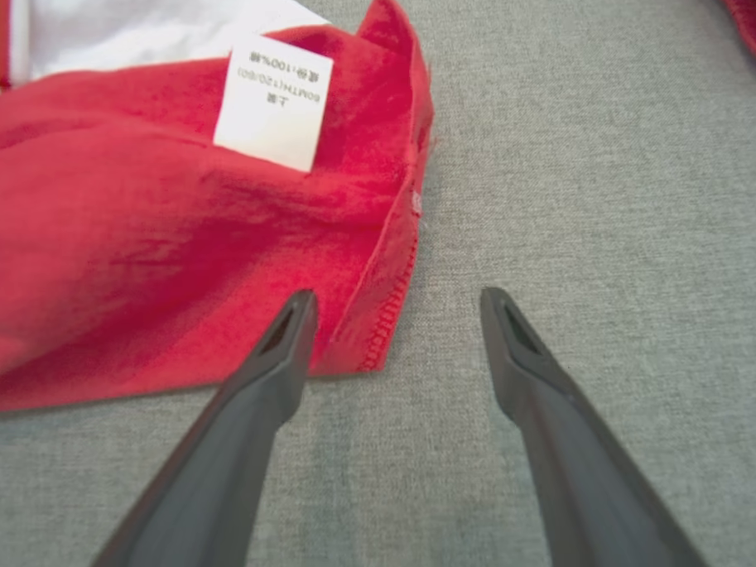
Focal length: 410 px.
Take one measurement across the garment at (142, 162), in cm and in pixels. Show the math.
Real span ≈ 12.1 cm
Endpoints: (142, 24), (142, 392)
Span in pixels = 392 − 24 = 368 px
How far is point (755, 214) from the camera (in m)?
0.138
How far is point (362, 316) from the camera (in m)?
0.121
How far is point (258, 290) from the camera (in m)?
0.124
